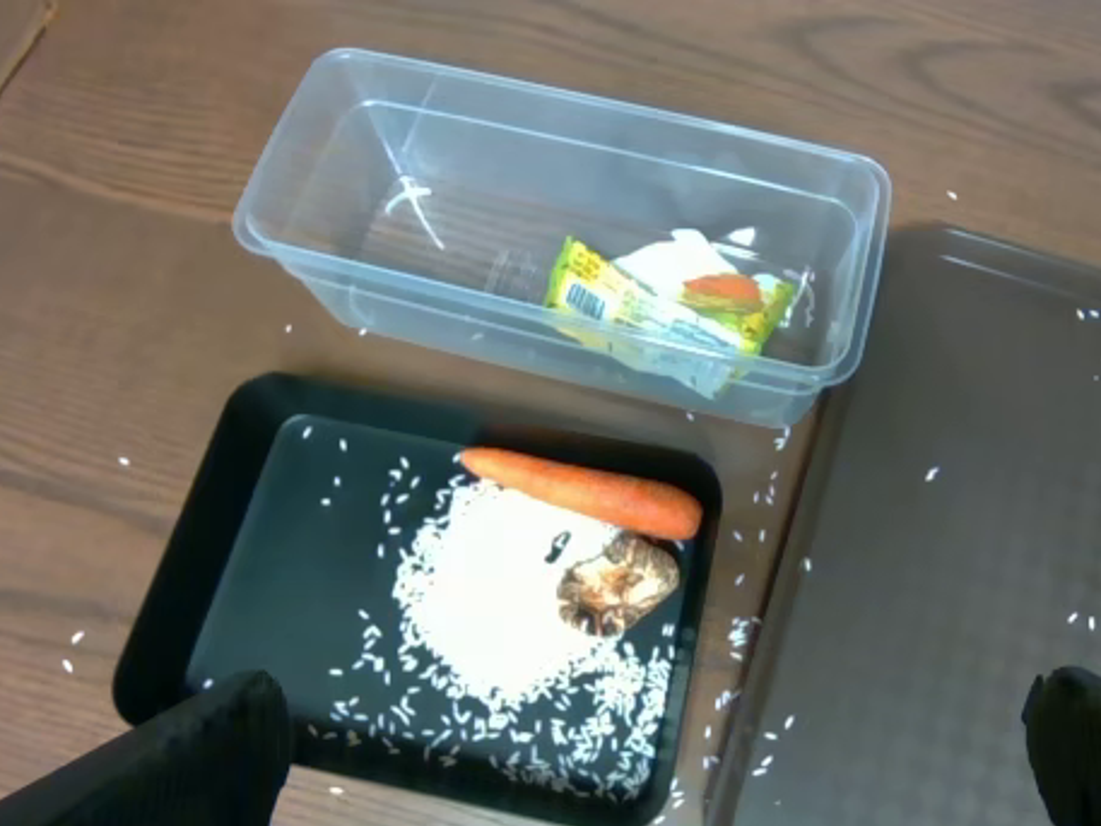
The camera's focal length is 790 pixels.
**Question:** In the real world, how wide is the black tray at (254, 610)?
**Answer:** About 0.276 m.

